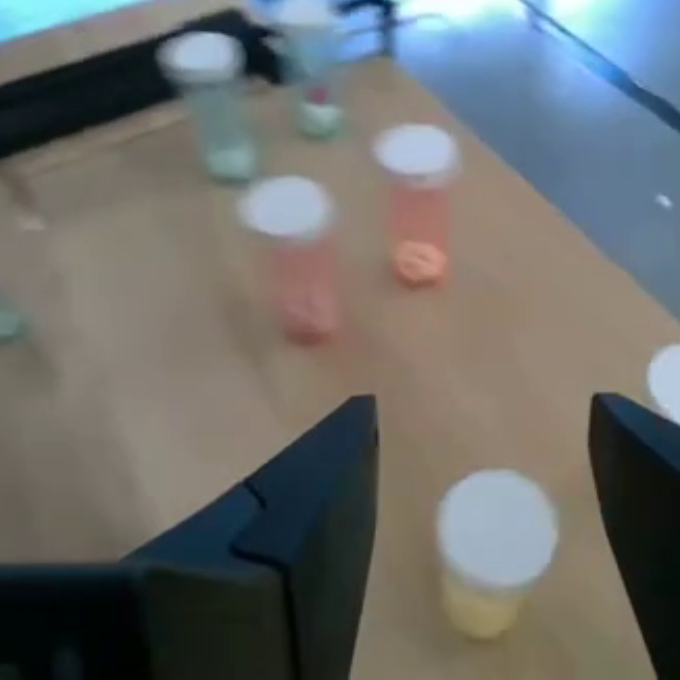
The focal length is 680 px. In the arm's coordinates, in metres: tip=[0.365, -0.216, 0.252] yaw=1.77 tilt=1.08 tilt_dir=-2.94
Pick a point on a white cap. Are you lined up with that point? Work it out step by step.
White cap: pixel (497, 532)
Spot straight below the gripper: (480, 545)
Gap right in the picture ≈ 0.005 m
Gap up in the picture ≈ 0.002 m
Picture right, in the arm's axes = (cos(yaw), sin(yaw)) = (cos(1.77), sin(1.77)) = (-0.198, 0.980)
Picture up, in the arm's axes = (-sin(yaw), cos(yaw)) = (-0.980, -0.198)
Move = gap right · picture right + gap up · picture up = 0.005 · (-0.198, 0.980) + 0.002 · (-0.980, -0.198) = (-0.003, 0.005) m
New position = tip + move = (0.365, -0.216) + (-0.003, 0.005) = (0.362, -0.211) m
Distance to move = √((-0.003)² + 0.005²) = 0.006 m
Lined up (within 0.02 m)? 0.006 < 0.02, so yes
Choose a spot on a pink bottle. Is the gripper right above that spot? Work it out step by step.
Pink bottle: pixel (284, 207)
Spot straight below the gripper: (480, 545)
Gap right in the picture ≈ -0.057 m
Gap up in the picture ≈ 0.105 m
Picture right, in the arm's axes = (cos(yaw), sin(yaw)) = (cos(1.77), sin(1.77)) = (-0.198, 0.980)
Picture up, in the arm's axes = (-sin(yaw), cos(yaw)) = (-0.980, -0.198)
Move = gap right · picture right + gap up · picture up = -0.057 · (-0.198, 0.980) + 0.105 · (-0.980, -0.198) = (-0.092, -0.077) m
New position = tip + move = (0.365, -0.216) + (-0.092, -0.077) = (0.273, -0.293) m
Distance to move = √((-0.092)² + (-0.077)²) = 0.120 m
Lined up (within 0.02 m)? 0.120 ≥ 0.02, so no
